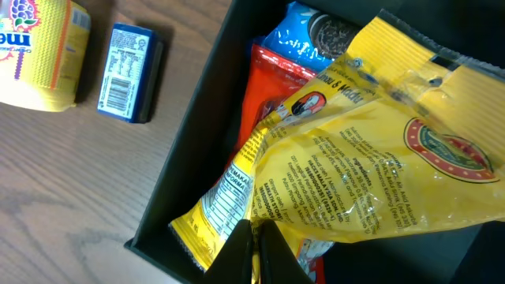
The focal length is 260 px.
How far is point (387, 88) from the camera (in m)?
0.124
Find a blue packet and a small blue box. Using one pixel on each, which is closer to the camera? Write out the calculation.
Blue packet: pixel (311, 38), depth: about 15.0 cm
Small blue box: pixel (136, 46), depth: about 20.3 cm
Depths: 15.0 < 20.3
Closer: blue packet
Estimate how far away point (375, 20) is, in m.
0.131
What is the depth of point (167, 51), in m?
0.222
